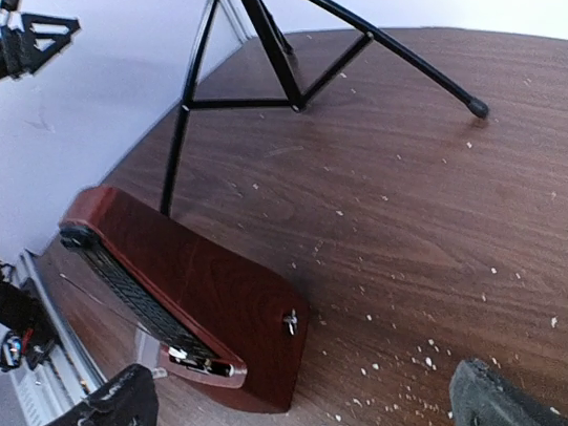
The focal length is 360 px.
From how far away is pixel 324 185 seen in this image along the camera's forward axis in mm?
385

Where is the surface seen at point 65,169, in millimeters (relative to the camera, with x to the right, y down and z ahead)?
(-440, -83, 623)

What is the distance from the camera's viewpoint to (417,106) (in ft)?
1.338

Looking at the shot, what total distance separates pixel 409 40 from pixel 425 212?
35.9cm

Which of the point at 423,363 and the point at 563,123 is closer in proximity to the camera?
the point at 423,363

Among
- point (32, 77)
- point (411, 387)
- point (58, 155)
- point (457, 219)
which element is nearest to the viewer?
point (411, 387)

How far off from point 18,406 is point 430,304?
1.710 feet

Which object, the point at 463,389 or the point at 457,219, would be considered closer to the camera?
the point at 463,389

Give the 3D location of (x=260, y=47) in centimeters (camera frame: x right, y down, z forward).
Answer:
(-5.3, -35.8, 71.7)

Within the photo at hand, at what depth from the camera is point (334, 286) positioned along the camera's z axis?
305mm

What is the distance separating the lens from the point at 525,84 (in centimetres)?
35.9

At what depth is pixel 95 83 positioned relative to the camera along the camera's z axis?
24.46 inches

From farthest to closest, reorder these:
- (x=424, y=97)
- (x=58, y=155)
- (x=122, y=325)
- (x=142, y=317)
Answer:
(x=58, y=155) > (x=424, y=97) > (x=122, y=325) > (x=142, y=317)

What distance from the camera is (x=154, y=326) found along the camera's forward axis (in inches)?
8.18

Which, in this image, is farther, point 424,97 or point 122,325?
point 424,97

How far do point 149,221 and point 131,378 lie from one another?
102mm

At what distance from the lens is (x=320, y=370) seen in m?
0.262

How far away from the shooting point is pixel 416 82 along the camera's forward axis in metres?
0.438

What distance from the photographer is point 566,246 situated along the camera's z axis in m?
0.232

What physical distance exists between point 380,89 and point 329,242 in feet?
0.813

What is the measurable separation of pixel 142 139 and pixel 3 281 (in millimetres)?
375

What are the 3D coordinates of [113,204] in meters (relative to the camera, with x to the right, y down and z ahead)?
(-0.082, -0.004, 0.159)

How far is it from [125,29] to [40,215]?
0.419 meters
